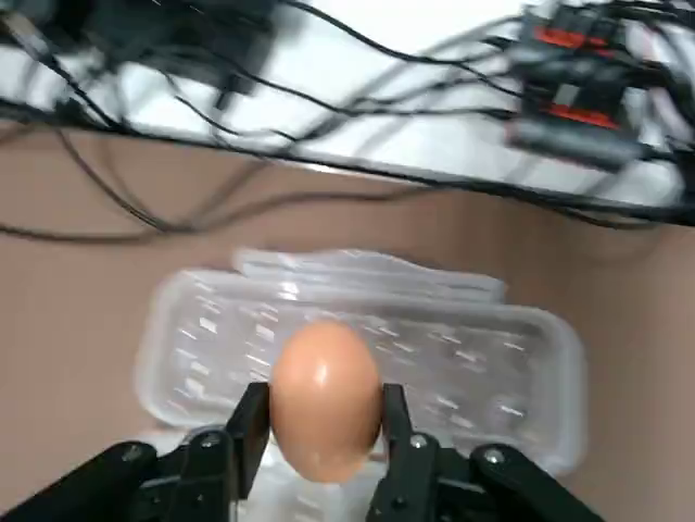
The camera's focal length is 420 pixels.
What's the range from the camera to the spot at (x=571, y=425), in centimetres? 29.6
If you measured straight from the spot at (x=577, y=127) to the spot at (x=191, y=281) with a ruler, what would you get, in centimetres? 31.9
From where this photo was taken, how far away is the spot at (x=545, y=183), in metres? 0.342
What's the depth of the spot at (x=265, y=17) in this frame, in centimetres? 36.4
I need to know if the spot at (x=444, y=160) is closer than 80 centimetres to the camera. yes
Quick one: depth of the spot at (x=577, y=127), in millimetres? 320
